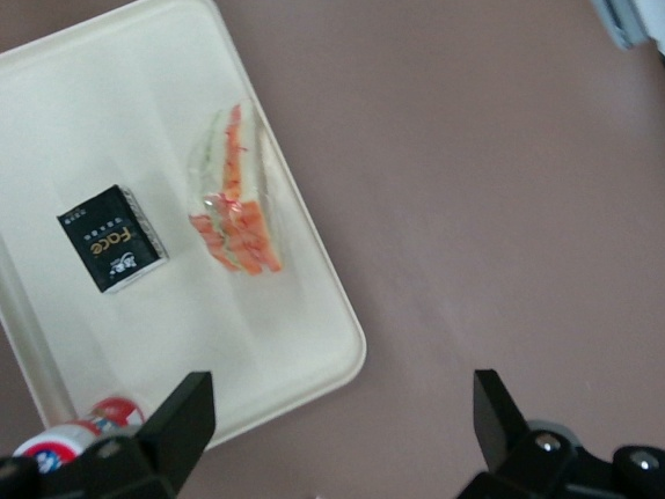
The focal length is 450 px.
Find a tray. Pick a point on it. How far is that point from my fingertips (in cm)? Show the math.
Where the fingertips would meet: at (347, 375), depth ≈ 15.5 cm
Tray: at (104, 118), depth ≈ 38.9 cm
Forward = object depth - fingertip depth = 38.9 - 15.5 = 23.4 cm
Right of the fingertips ≈ -22.8 cm
Down from the fingertips ≈ -14.4 cm
Distance = sqrt(forward^2 + right^2 + down^2) = sqrt(23.4^2 + (-22.8)^2 + (-14.4)^2) = 35.7 cm
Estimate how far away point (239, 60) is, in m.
0.39
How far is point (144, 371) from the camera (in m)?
0.38
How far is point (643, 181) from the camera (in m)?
0.42
